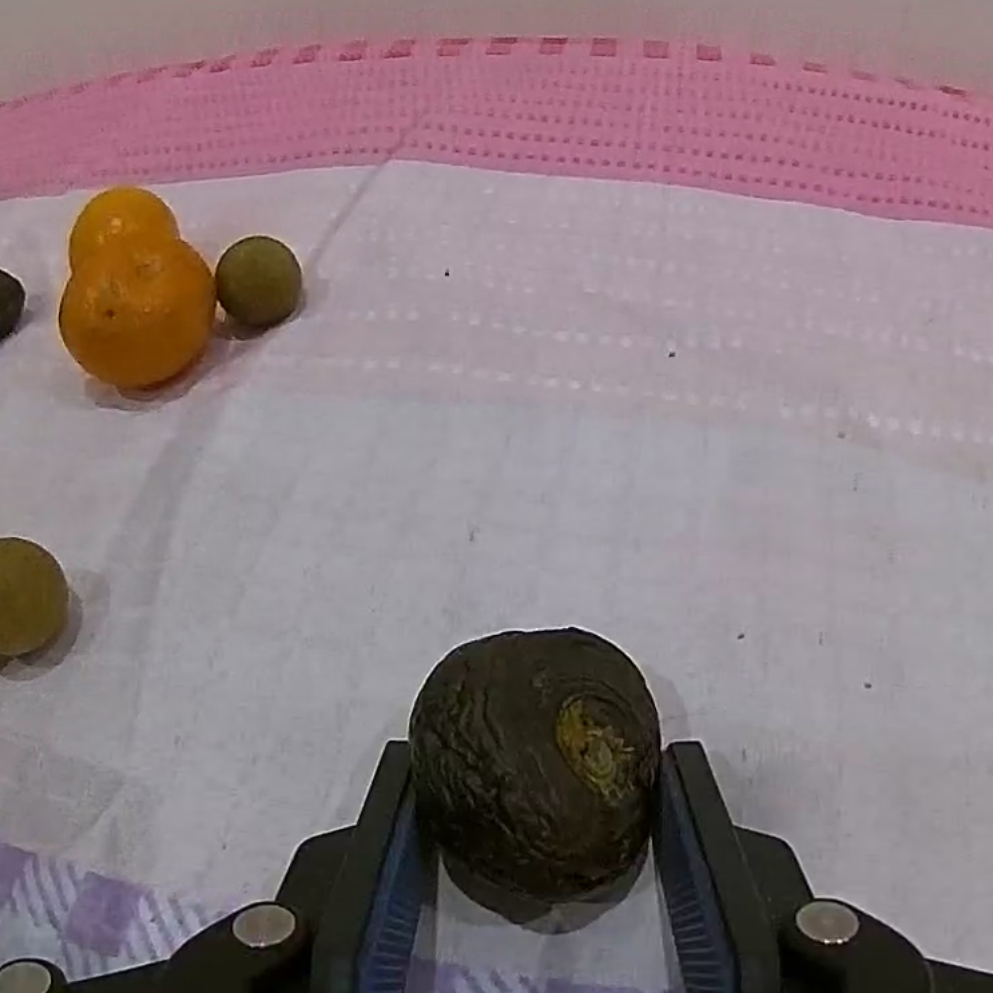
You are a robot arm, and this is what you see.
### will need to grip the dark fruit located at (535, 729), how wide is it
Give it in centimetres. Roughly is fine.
It's about 3 centimeters across.

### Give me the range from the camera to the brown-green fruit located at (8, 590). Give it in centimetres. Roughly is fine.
Roughly 13 centimeters from the viewpoint.

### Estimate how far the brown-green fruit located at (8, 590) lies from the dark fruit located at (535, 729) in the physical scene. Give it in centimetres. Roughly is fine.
The distance is about 10 centimeters.

